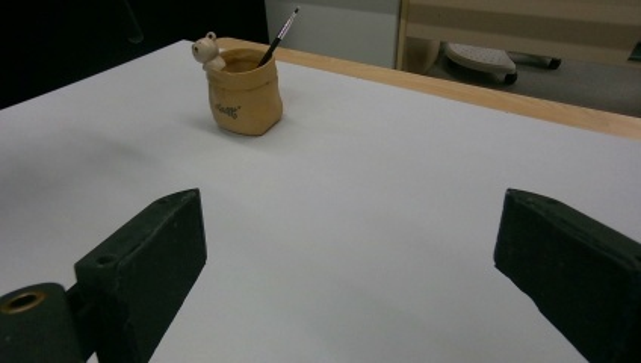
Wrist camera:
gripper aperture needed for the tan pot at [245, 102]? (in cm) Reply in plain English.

From the image, the width of the tan pot at [245, 102] is estimated at 7.5 cm.

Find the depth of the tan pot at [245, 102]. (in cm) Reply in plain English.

In camera coordinates, the tan pot at [245, 102] has a depth of 34.9 cm.

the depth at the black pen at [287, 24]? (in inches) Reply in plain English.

Measured from the camera, the black pen at [287, 24] is 13.7 in away.

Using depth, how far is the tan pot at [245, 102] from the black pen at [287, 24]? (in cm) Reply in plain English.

The vector from the tan pot at [245, 102] to the black pen at [287, 24] has a length of 9.3 cm.

